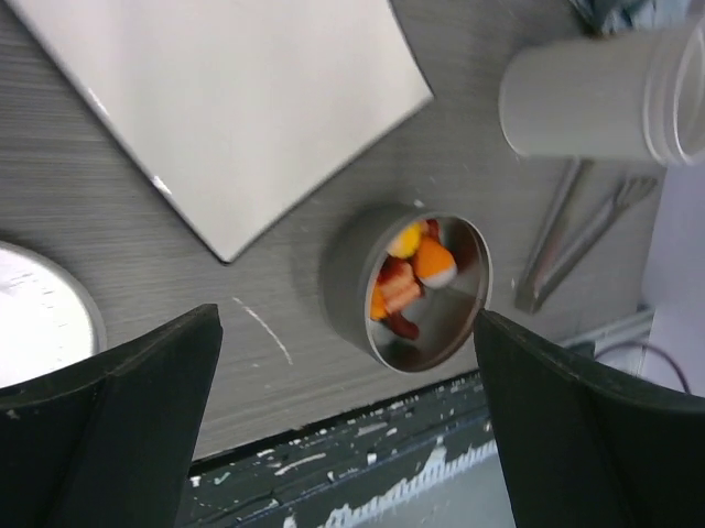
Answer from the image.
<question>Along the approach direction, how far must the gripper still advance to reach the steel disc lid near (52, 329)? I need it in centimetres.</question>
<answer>~5.0 centimetres</answer>
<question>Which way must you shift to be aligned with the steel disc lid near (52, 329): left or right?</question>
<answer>left</answer>
